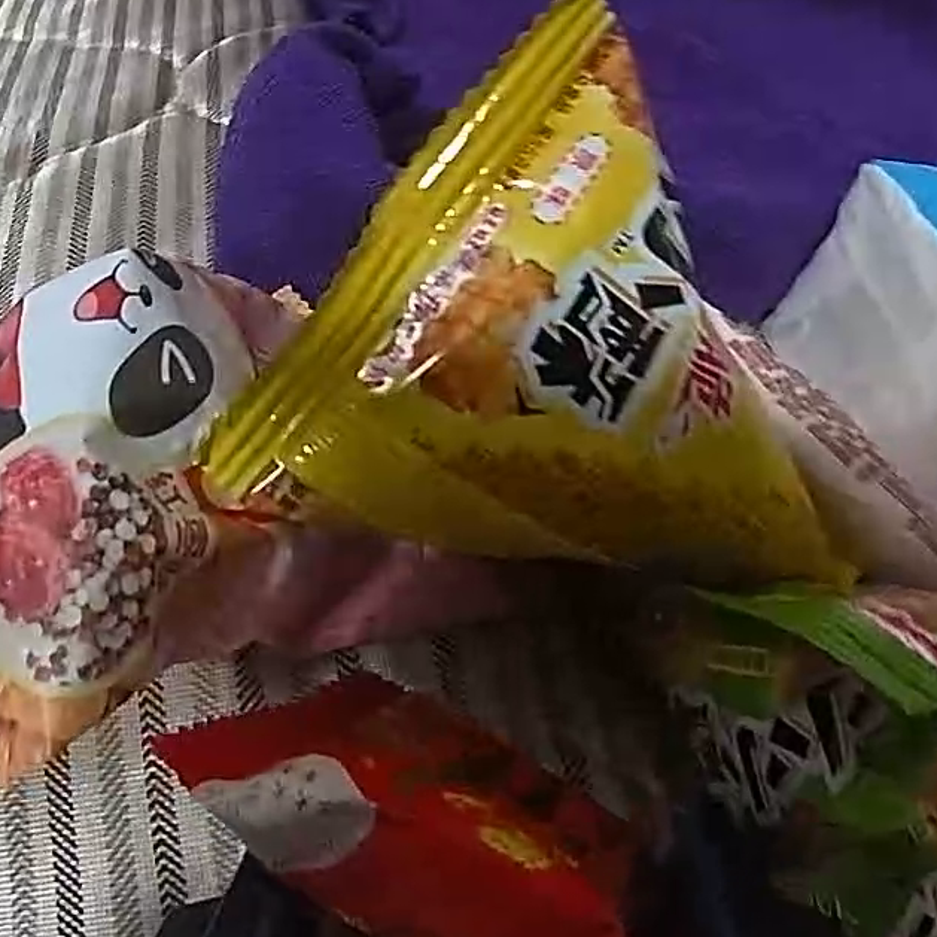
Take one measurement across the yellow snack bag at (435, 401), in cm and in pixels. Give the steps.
Actual size ≈ 6.0 cm
Edge pixels: (222, 492), (696, 290)
Size in the image = √((696 - 222)² + (492 - 290)²) = 515 px
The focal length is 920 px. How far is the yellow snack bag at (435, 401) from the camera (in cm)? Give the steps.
Distance = focal length × actual size / size in the image = 920 × 6.0 / 515 = 10.7 cm
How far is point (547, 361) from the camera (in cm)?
10.1
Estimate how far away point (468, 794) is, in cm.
10.6
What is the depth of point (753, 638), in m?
0.115
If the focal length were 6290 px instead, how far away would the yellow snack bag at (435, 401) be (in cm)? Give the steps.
Distance = focal length × actual size / size in the image = 6290 × 6.0 / 515 = 73.3 cm
